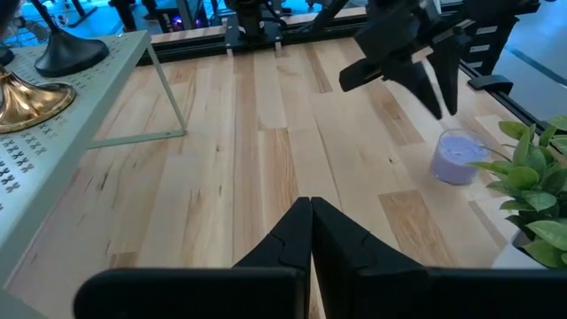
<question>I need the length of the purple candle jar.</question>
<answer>roughly 6.7 cm</answer>
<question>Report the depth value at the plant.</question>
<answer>roughly 18.1 cm</answer>
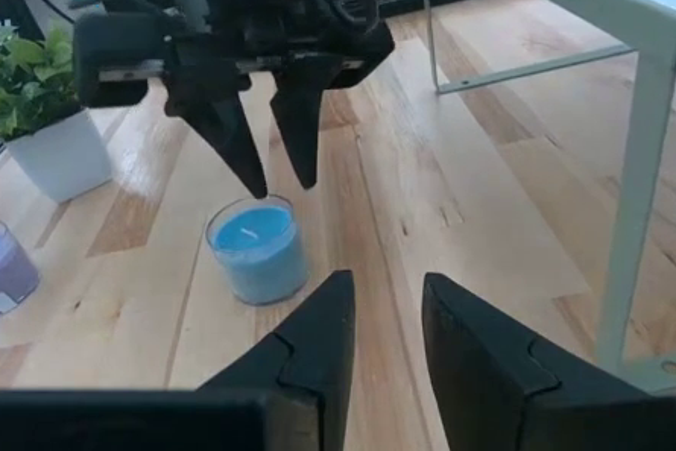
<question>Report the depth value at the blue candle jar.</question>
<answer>roughly 26.5 cm</answer>
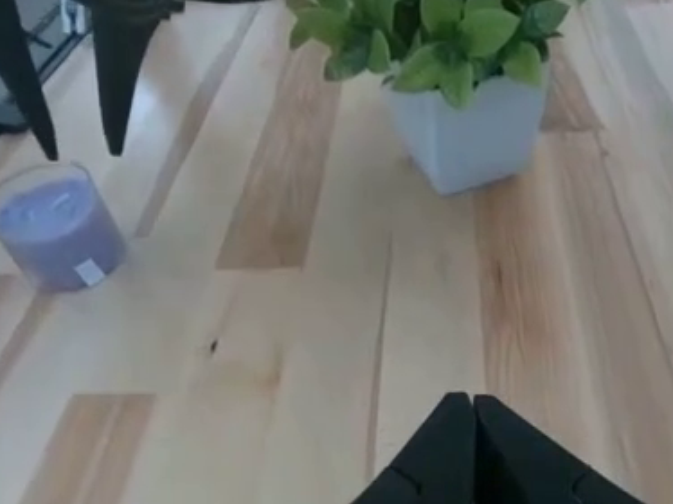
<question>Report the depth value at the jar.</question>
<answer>roughly 27.5 cm</answer>
